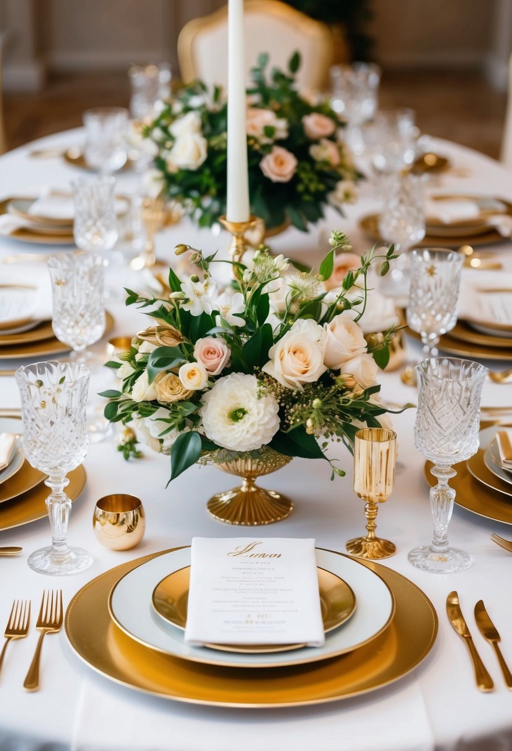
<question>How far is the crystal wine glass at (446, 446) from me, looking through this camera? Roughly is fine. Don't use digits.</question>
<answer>One hundred forty-six centimetres.</answer>
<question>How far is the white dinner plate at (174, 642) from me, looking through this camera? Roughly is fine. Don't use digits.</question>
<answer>One hundred twenty-nine centimetres.</answer>
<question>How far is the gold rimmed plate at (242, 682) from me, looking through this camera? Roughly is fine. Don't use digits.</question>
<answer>One hundred twenty-six centimetres.</answer>
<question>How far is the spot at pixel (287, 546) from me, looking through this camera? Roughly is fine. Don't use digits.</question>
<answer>One hundred forty-one centimetres.</answer>
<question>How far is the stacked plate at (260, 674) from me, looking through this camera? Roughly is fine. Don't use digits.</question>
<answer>One hundred twenty-seven centimetres.</answer>
